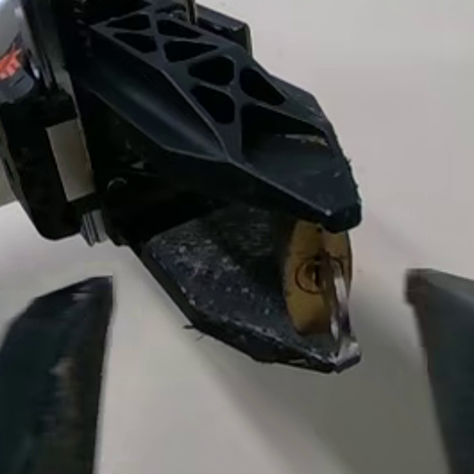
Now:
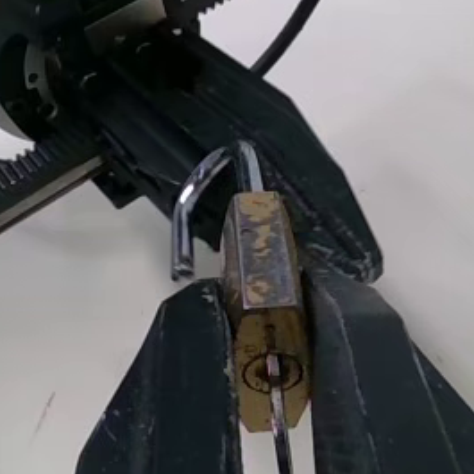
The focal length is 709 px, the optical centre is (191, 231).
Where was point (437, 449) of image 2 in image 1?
on the gripper
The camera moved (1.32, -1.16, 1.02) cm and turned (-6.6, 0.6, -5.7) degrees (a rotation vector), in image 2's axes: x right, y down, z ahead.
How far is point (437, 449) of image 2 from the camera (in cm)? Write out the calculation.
Same point in image 1: it moves with the camera, so can't triangulate
Depth by eye ≈ 6.3 cm
